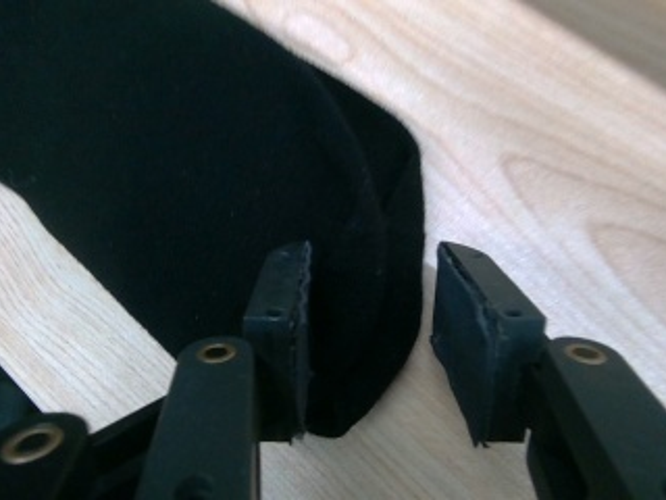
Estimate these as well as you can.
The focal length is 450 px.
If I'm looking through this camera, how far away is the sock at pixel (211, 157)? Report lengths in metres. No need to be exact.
About 0.11 m.

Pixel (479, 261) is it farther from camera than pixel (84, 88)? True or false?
False

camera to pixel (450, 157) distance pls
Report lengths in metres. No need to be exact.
Somewhere near 0.13 m.

